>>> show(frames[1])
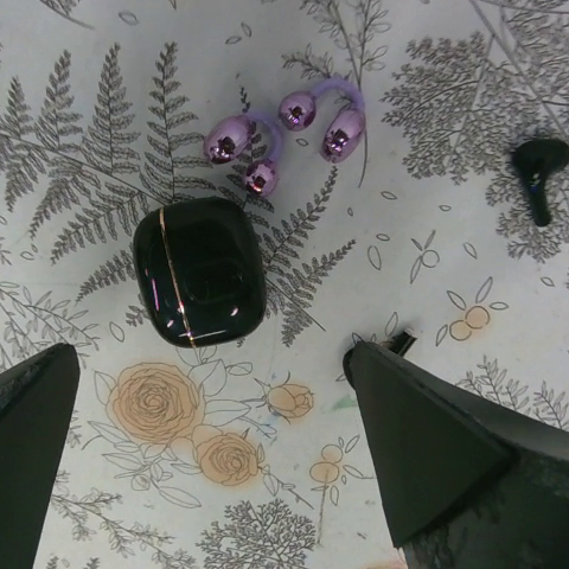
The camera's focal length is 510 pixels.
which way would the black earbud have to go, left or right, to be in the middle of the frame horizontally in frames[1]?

left

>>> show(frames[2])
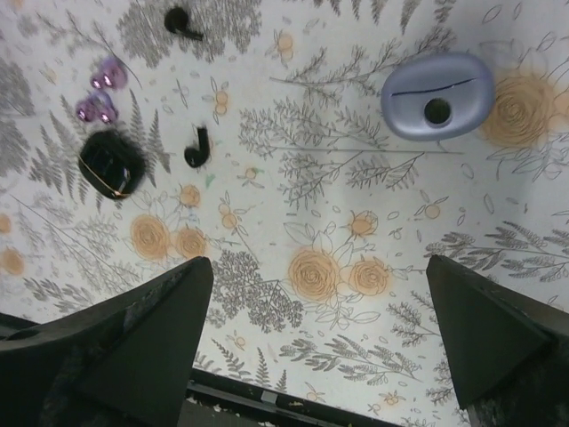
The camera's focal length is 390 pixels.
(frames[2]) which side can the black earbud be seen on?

left

